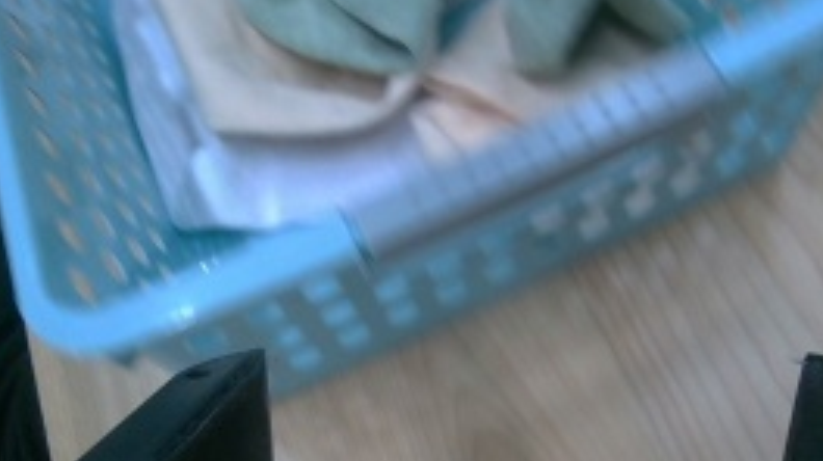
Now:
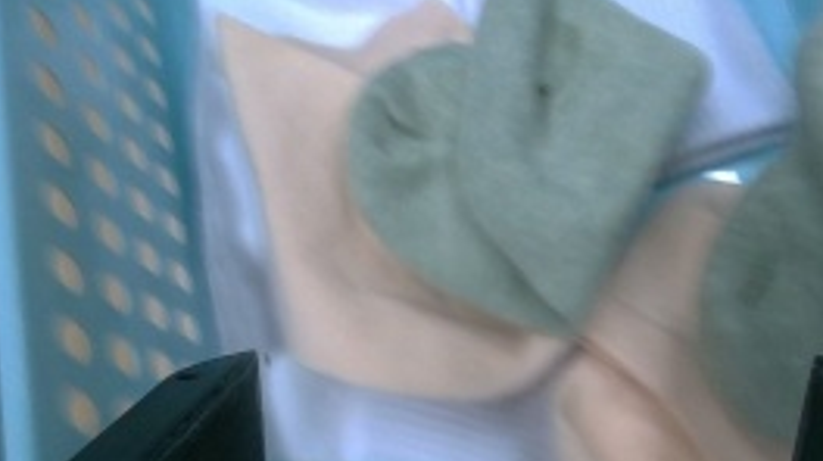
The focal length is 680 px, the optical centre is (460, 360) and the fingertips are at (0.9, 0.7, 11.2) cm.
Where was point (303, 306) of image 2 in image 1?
[211, 84]
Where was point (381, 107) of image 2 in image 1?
out of view
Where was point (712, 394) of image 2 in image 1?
[522, 75]
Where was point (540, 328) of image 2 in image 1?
[395, 68]
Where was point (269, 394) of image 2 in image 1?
[196, 175]
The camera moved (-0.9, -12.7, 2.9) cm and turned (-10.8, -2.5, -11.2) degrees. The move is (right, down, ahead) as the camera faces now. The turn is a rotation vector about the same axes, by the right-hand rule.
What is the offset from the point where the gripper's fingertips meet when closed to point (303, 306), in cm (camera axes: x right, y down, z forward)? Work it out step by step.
In image 1: (211, 84)
Lens distortion: small
Without the rotation = (211, 84) rotated by (10.8, 2.5, 11.2) degrees = (296, -120)
Parallax in y = -120 - 306 = -426 px
Pixels from centre = -120 - 360 = -480 px
Depth = (focal length · move down - pixels from centre · move ahead) / parallax = (680 · (-12.7) - (-480) · 2.9) / (-426) = (-8636 - (-1392)) / (-426) = -7244 / (-426) = 17.0 cm
Right of the camera = (x - centre x) · depth / focal length = (303 - 460) · 17.0 / 680 = -3.9 cm
Down from the camera = (y - centre y) · depth / focal length = (306 - 360) · 17.0 / 680 = -1.4 cm
From the fingertips = (right, down, depth) - fingertips = (-3.9, -1.4, 17.0) - (0.9, 0.7, 11.2) = (-4.8, -2.1, 5.8) cm
Between the fingers? no
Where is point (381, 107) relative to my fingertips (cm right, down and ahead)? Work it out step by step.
In image 1: out of view, so can't triangulate
Estimated depth ≈ 17.8 cm
Right of the camera = (x - centre x) · depth / focal length = (381 - 460) · 17.8 / 680 = -2.1 cm
Down from the camera = (y - centre y) · depth / focal length = (107 - 360) · 17.8 / 680 = -6.6 cm
From the fingertips = (right, down, depth) - fingertips = (-2.1, -6.6, 17.8) - (0.9, 0.7, 11.2) = (-3.0, -7.3, 6.6) cm
Between the fingers? no
